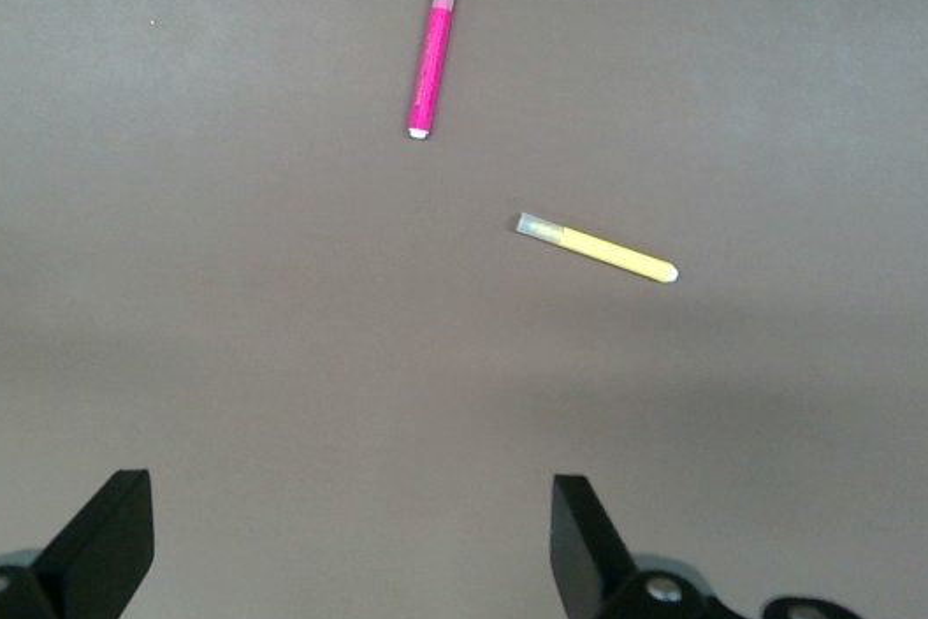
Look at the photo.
> Compute the x-y correction (end-effector frame, no approach) needed to point the gripper at the yellow pen near [637, 262].
(1) 19.9 centimeters left, then 0.1 centimeters up
(2) 19.9 centimeters right, then 0.1 centimeters up
2
> how far forward must the claw go to be level with the magenta-pink pen near [438, 34]
(1) 98.2 centimeters
(2) 60.8 centimeters
(3) 23.3 centimeters
(4) 37.6 centimeters
4
> Give me the in-plane correction for aiming the gripper at the magenta-pink pen near [438, 34].
(1) 4.0 centimeters right, then 17.7 centimeters down
(2) 4.0 centimeters left, then 17.7 centimeters down
(3) 4.0 centimeters left, then 17.7 centimeters up
(4) 4.0 centimeters right, then 17.7 centimeters up
4
> Along the approach direction, how far is the yellow pen near [637, 262] past the fingertips?
(1) 23.3 centimeters
(2) 37.7 centimeters
2
